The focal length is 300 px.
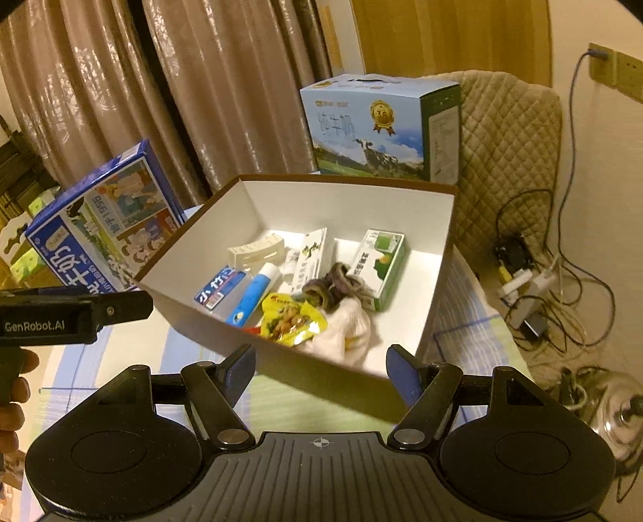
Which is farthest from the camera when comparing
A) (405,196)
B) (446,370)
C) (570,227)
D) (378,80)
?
(570,227)

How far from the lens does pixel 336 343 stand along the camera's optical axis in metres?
0.304

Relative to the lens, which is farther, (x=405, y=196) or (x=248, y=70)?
(x=248, y=70)

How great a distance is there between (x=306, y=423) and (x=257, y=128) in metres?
1.448

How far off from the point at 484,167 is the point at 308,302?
54.8cm

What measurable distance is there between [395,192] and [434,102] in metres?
0.159

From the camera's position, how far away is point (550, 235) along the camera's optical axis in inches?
27.40

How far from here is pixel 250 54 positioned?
1114 millimetres

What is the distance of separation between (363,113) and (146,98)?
4.237 feet

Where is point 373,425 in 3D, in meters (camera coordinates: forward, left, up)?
(0.276, -0.054, -0.150)

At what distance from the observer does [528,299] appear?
55.5cm

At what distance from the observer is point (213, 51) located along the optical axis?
3.428 ft

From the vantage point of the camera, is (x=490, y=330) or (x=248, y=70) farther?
(x=248, y=70)

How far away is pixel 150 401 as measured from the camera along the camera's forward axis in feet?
0.209

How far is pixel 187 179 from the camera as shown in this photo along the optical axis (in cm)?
146.6

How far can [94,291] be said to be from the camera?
468mm

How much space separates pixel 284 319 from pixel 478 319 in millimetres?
238

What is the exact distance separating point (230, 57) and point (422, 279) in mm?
1356

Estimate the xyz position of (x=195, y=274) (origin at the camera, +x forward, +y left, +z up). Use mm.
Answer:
(431, 191, 5)

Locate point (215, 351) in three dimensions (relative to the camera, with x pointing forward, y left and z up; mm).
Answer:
(378, 142, -98)

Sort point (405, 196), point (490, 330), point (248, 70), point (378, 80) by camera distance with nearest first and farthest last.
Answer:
point (490, 330) < point (405, 196) < point (378, 80) < point (248, 70)

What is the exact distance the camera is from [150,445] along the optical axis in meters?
0.049

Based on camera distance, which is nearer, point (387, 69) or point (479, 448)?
point (479, 448)
